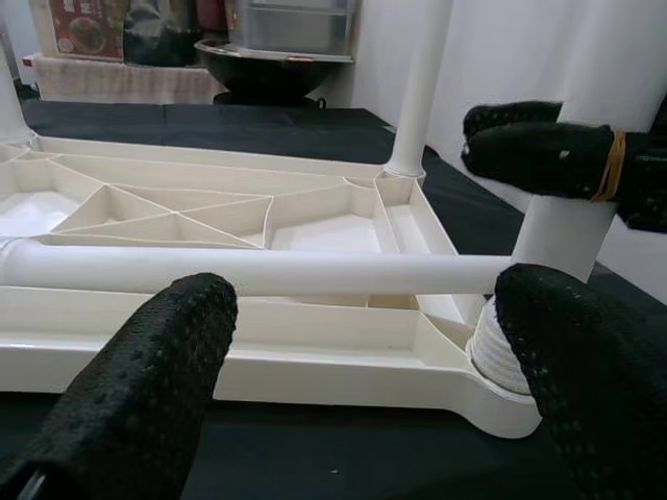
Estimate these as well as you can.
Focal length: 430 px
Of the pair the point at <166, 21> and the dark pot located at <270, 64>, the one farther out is the point at <166, 21>.
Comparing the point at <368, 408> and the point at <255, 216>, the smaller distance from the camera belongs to the point at <368, 408>.
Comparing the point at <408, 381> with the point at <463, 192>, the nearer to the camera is the point at <408, 381>.
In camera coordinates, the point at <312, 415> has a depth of 227 millimeters.
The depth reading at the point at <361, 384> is 219 millimeters.
